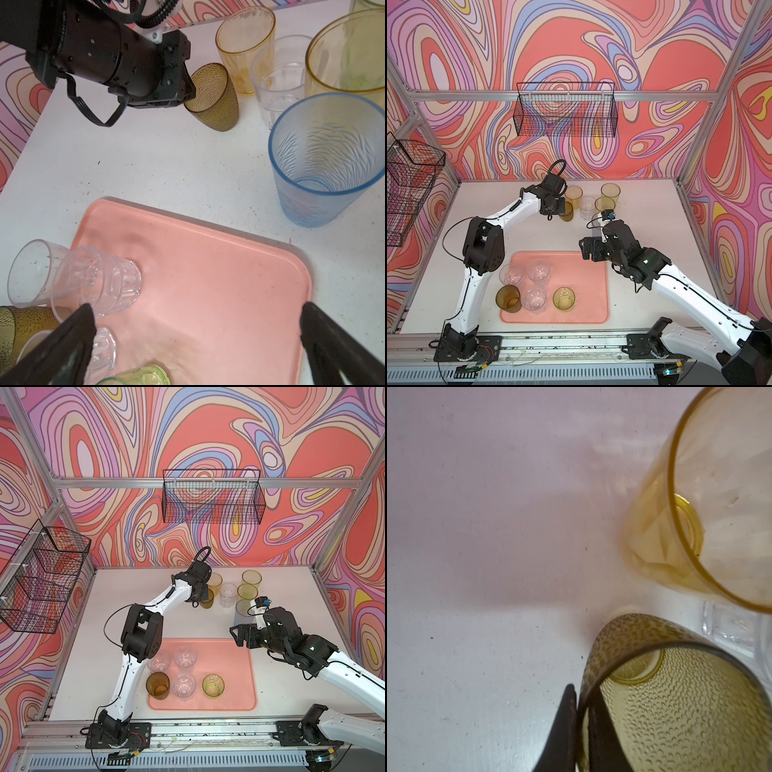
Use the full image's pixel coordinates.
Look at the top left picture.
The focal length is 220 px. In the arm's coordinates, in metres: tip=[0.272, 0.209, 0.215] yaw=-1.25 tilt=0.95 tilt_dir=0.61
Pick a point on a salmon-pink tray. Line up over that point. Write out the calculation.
Salmon-pink tray: pixel (230, 266)
Going straight down, the gripper lands at: (251, 302)
Error right in the picture ~ -0.022 m
Error up in the picture ~ 0.040 m
Picture right, in the arm's axes = (cos(yaw), sin(yaw)) = (cos(-1.25), sin(-1.25)) = (0.315, -0.949)
Picture up, in the arm's axes = (-sin(yaw), cos(yaw)) = (0.949, 0.315)
Move = error right * picture right + error up * picture up = -0.022 * (0.315, -0.949) + 0.040 * (0.949, 0.315) = (0.031, 0.033) m
New position = tip + move = (0.272, 0.209) + (0.031, 0.033) = (0.303, 0.242) m
Length of the move = sqrt(0.031**2 + 0.033**2) = 0.045 m
Lined up before the move (within 0.02 m)? 0.045 >= 0.02, so no
